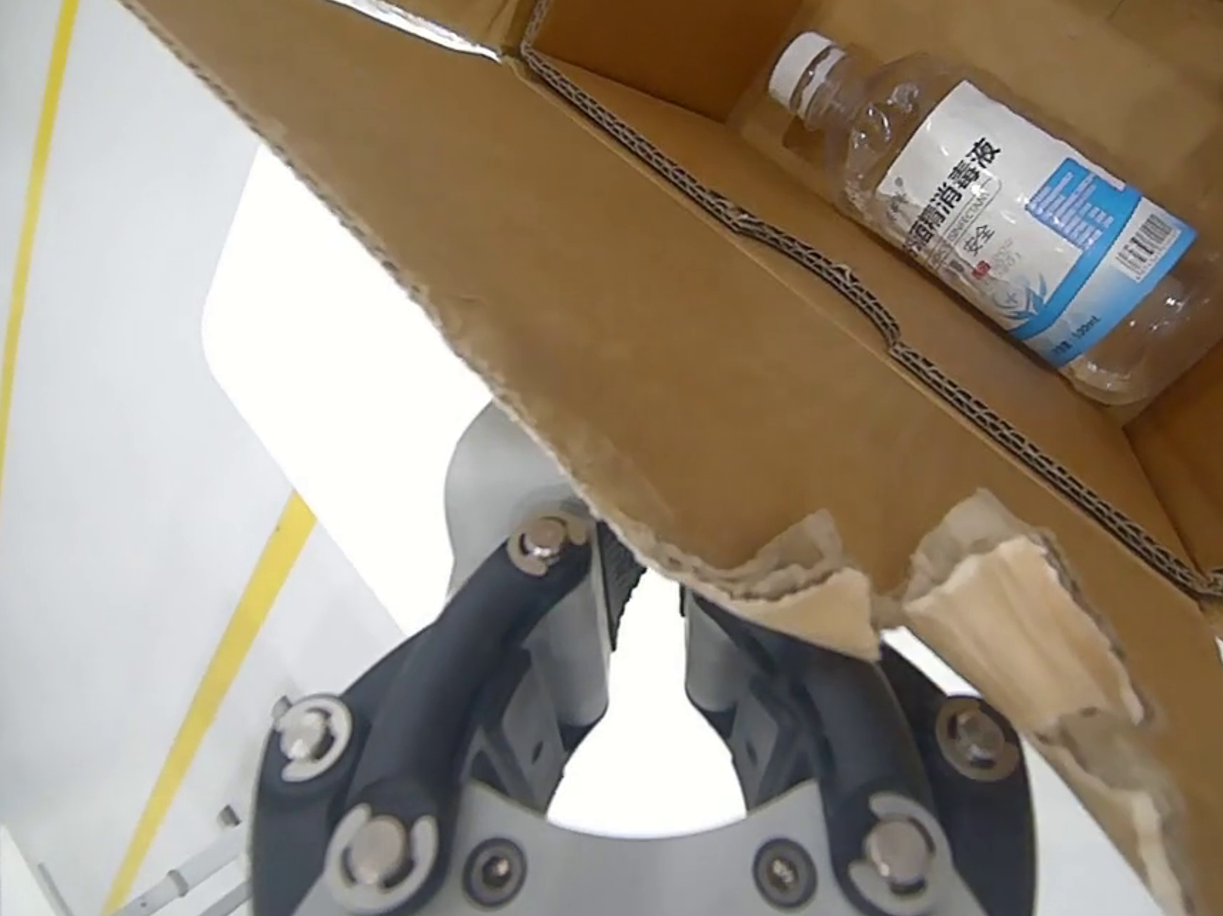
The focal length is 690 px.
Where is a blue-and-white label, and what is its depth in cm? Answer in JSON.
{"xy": [1045, 241], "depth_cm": 21.9}
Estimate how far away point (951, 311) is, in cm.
23.1
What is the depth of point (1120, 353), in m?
0.22
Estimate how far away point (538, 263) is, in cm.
11.3
